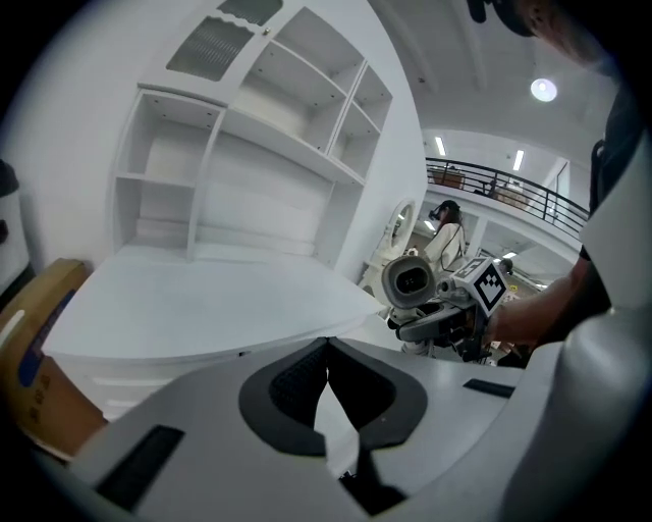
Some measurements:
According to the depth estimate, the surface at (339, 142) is 0.802 m from the camera.
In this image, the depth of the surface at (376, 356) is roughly 0.072 m.
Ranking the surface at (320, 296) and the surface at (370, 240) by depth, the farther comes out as the surface at (370, 240).
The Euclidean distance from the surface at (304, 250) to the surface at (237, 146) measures 0.680 m.
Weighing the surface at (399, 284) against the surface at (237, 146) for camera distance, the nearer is the surface at (399, 284).
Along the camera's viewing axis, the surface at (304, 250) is 0.994 m out.
